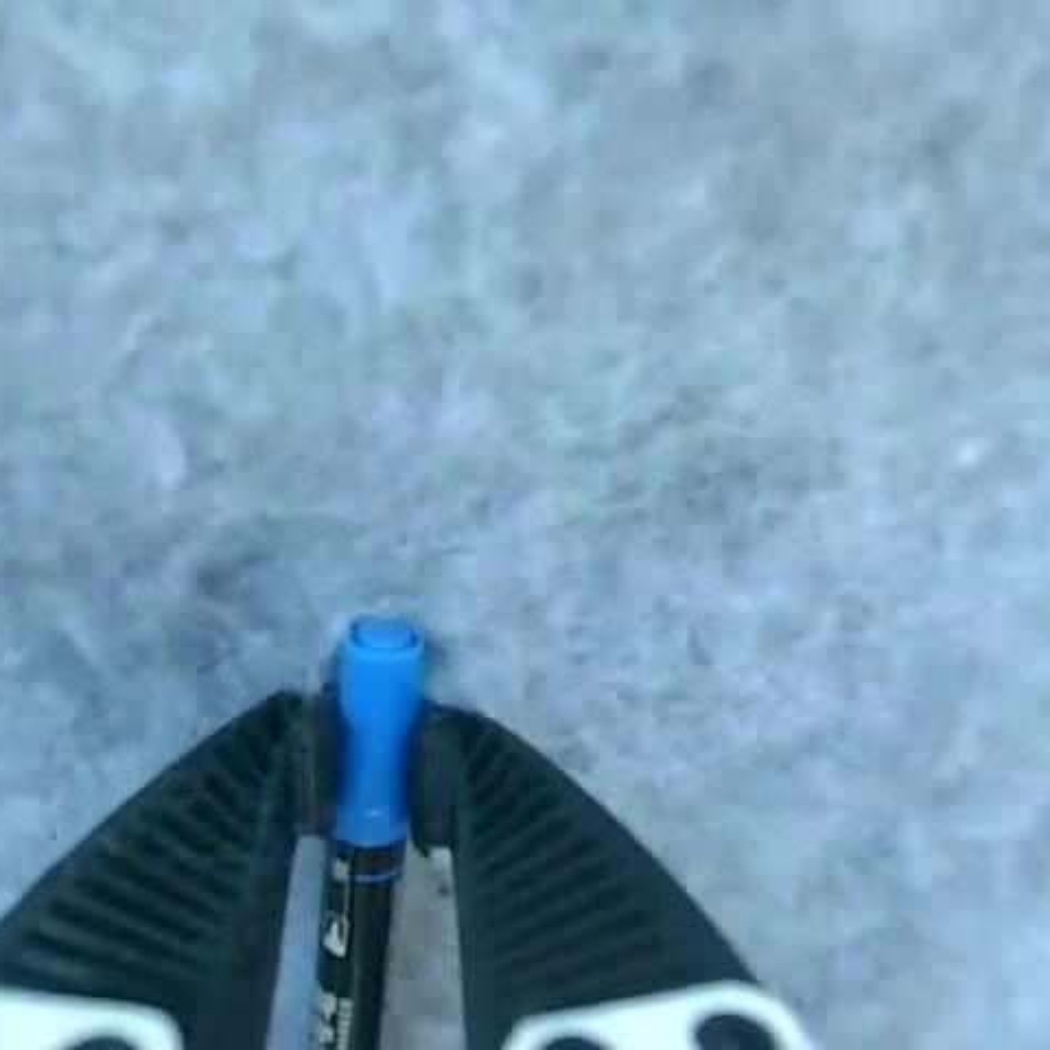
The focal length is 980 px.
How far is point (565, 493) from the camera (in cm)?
11.2
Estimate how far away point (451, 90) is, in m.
0.097
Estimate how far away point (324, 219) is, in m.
0.102
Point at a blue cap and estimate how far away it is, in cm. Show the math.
Location: (379, 677)
Endpoints: (378, 617), (378, 845)
Span in the image = 845 - 617 = 228 px
Real span ≈ 2.7 cm
Distance from the camera = focal length · real span / span in the image = 980 · 2.7 / 228 = 11.6 cm
